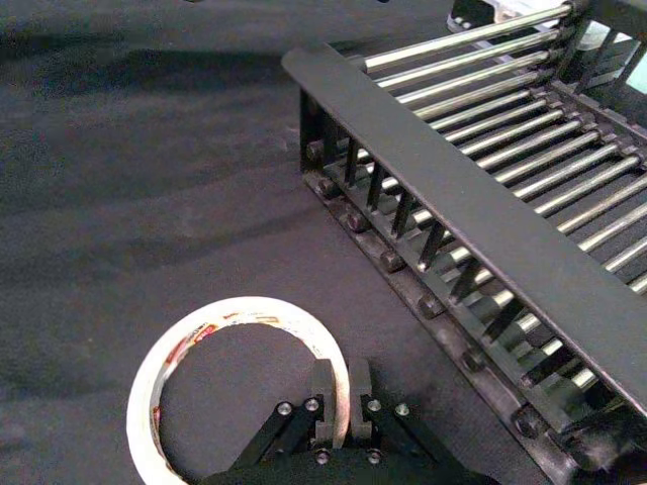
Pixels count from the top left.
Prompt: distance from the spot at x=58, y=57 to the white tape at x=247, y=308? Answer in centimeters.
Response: 33.2 cm.

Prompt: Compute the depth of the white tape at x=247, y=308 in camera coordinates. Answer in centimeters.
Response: 19.3 cm.

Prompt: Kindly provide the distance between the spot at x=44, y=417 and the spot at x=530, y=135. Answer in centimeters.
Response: 34.0 cm.

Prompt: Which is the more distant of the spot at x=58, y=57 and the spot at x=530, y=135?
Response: The spot at x=58, y=57.

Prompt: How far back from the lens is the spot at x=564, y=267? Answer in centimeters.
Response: 11.6 cm.

